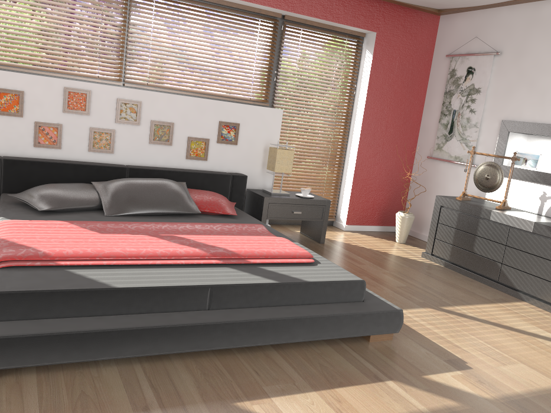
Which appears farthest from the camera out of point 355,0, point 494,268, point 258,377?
point 355,0

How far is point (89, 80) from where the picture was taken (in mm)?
4437

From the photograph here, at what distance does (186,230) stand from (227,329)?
1.11 m

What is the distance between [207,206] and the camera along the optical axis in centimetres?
407

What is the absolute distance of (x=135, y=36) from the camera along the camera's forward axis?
14.9 ft

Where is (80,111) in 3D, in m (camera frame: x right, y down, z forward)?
(-1.57, -0.76, 4.20)

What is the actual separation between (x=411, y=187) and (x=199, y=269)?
3.86m

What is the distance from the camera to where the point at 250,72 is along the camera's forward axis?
508 centimetres

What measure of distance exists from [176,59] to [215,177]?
1136mm

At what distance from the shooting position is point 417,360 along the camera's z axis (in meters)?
2.70

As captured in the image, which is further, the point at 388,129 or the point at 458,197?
the point at 388,129

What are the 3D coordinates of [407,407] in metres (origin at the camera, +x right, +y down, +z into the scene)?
(0.56, 0.86, 2.23)

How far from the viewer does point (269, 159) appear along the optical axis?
4.89 metres

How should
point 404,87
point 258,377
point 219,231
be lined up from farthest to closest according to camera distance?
point 404,87
point 219,231
point 258,377

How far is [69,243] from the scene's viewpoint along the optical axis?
8.84 ft

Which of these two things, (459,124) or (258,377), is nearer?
(258,377)

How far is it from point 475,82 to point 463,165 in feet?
2.70

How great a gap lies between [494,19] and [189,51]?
293cm

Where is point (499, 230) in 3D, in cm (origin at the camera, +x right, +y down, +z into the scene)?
(182, 20, 425)

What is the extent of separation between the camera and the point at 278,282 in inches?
105

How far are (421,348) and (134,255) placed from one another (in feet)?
5.32

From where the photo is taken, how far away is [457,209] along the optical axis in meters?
4.65

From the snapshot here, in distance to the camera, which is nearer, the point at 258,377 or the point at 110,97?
the point at 258,377
